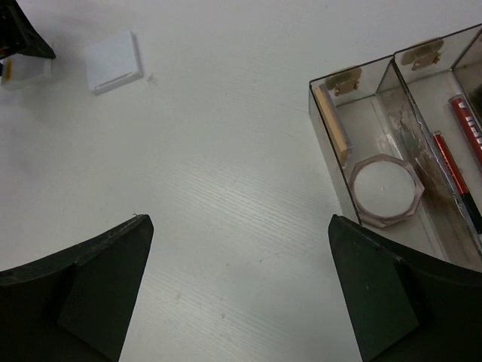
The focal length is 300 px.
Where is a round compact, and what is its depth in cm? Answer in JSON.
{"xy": [385, 185], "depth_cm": 27.4}
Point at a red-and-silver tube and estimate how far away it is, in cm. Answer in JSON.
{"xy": [464, 116], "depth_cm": 29.0}
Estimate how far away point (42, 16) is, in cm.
46.7
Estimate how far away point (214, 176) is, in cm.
34.3
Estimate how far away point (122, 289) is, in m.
0.114
